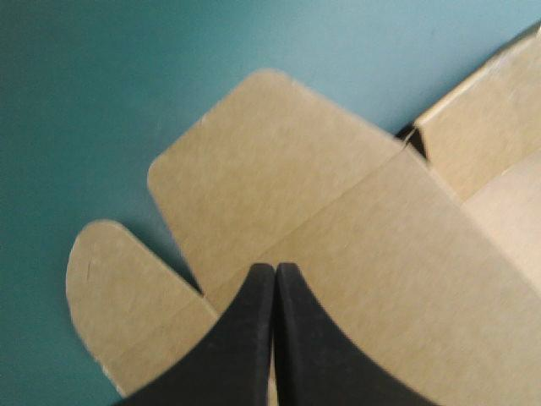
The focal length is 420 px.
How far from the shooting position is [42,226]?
31.7cm

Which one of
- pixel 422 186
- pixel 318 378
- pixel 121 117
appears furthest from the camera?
pixel 121 117

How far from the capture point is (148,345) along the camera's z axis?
29.8 centimetres

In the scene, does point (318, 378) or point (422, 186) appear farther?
point (422, 186)

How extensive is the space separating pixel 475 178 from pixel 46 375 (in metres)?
0.368

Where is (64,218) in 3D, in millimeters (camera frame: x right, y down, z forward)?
(-156, 27, 319)

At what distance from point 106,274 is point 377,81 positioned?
268 millimetres

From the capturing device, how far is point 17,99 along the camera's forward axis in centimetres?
32.5

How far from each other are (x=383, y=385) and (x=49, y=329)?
1.031 feet

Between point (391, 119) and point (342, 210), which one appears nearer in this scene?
point (342, 210)

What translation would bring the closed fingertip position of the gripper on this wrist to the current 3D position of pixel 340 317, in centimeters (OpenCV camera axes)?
(3.8, 4.3, 11.3)

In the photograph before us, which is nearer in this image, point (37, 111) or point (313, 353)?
point (313, 353)

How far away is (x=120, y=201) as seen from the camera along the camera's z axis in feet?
1.068

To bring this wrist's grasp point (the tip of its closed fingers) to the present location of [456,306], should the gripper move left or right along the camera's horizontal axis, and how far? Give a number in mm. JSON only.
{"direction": "right", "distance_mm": 98}

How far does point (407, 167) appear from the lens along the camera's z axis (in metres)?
0.245

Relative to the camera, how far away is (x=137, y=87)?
1.105 ft

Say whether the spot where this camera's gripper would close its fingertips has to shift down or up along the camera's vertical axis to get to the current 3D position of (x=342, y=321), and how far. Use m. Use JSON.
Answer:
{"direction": "down", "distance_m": 0.045}

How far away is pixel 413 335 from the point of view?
0.741 ft

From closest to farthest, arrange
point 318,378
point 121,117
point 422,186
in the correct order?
point 318,378 → point 422,186 → point 121,117

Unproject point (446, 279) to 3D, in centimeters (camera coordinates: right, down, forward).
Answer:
(9.6, 5.2, 22.8)

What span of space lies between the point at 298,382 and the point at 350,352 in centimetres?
1.5

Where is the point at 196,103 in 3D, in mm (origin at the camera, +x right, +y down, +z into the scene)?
(-60, -65, 341)

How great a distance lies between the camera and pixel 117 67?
33.7 cm

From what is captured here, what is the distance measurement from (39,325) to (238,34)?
0.900ft

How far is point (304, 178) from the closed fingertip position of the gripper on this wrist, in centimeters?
14.6

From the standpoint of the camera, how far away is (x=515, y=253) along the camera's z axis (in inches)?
14.08

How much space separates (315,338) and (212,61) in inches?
11.90
